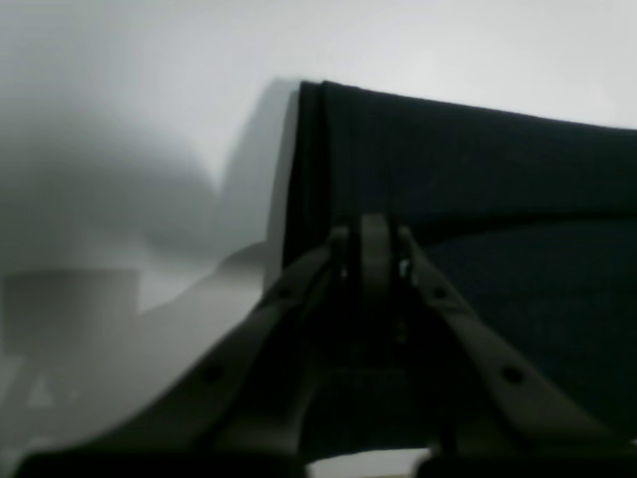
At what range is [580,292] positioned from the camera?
7.04 inches

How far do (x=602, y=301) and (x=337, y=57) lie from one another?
192 mm

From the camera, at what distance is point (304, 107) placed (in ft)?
0.568

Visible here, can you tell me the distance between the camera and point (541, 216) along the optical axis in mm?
173

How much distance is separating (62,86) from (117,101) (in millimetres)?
22

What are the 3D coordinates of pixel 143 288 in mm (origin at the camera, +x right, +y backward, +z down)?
(-82, -184, 24)

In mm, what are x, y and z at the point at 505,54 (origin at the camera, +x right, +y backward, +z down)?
(95, -174, -95)

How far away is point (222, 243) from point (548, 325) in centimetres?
17.5

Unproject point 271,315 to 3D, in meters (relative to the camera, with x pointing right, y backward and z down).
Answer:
(-0.010, -0.078, 0.016)

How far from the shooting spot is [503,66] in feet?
0.572

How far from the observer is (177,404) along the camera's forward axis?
5.9cm

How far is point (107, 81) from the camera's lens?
171mm

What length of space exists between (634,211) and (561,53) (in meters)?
0.095

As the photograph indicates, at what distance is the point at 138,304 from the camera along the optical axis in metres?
0.185

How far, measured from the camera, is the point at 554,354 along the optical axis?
181mm

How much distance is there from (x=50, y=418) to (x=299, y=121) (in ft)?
0.614

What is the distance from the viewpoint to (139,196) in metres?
0.178
